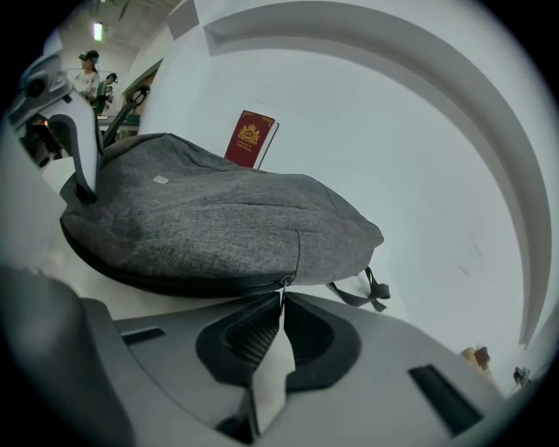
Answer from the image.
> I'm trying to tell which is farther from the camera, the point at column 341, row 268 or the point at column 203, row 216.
The point at column 341, row 268
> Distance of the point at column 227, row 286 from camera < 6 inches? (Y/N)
Y
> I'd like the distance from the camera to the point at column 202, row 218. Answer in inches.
3.3 inches
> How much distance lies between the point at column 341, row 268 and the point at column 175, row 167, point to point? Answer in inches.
11.9 inches
